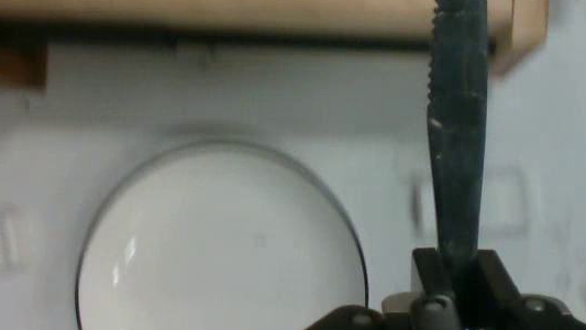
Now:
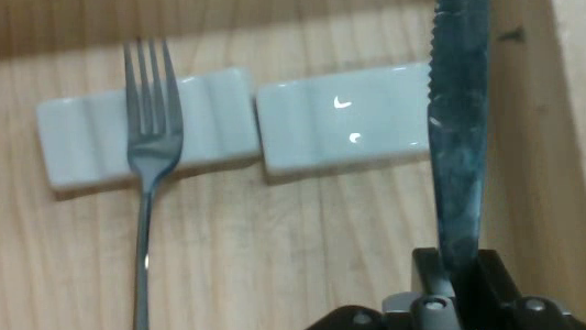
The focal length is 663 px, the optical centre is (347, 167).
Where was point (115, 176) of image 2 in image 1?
out of view
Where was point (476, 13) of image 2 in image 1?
moved
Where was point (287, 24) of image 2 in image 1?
out of view
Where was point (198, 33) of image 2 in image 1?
out of view
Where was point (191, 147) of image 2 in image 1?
out of view
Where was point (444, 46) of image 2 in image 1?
moved
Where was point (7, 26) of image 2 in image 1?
out of view
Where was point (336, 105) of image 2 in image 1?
out of view
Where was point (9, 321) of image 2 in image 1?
out of view
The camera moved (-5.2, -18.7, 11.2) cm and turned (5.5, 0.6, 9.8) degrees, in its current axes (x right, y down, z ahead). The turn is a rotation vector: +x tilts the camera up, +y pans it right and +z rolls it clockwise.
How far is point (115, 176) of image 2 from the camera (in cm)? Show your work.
In image 1: out of view, so can't triangulate
Estimated depth ≈ 33.3 cm
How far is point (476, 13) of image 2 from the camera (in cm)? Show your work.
In image 1: it moved, so can't triangulate
Estimated depth ≈ 16.6 cm
